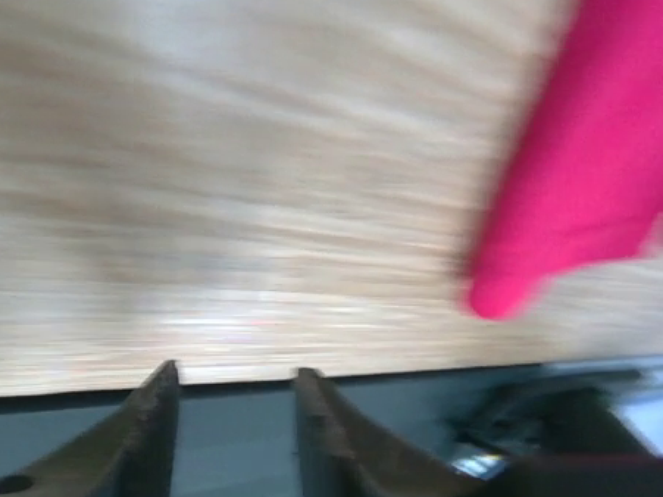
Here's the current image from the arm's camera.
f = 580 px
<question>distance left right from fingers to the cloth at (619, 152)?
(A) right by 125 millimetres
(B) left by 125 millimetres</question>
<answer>A</answer>
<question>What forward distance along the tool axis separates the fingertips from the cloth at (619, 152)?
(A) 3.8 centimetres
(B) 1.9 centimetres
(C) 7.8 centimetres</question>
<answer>C</answer>
